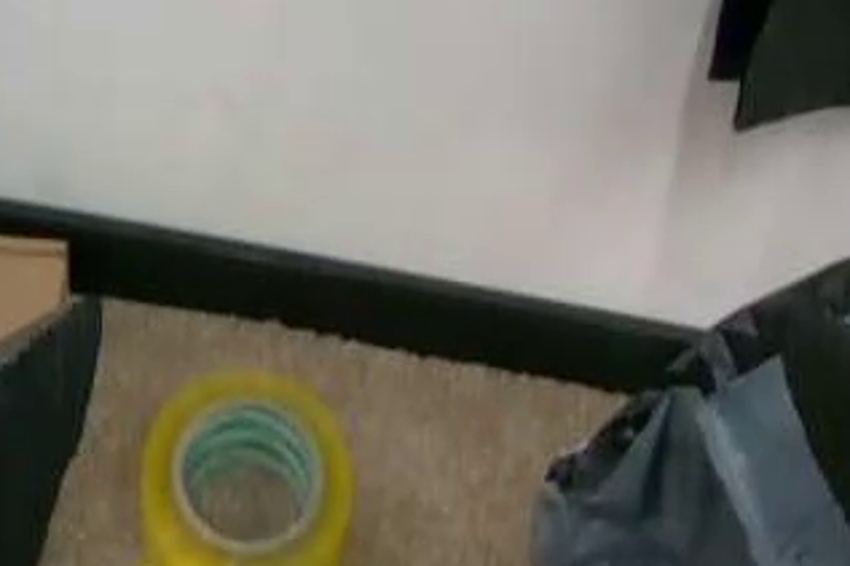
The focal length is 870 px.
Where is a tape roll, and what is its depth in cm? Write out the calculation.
Location: (221, 425)
Edge pixels: (149, 440), (343, 538)
Size in pixels = sqrt((343 - 149)^2 + (538 - 440)^2) = 217 px
Real size: about 12.1 cm
Distance = focal length * real size / size in pixels = 870 * 12.1 / 217 = 48.5 cm
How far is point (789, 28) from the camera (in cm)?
44.3
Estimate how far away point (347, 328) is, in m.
0.619
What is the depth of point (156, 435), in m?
0.511
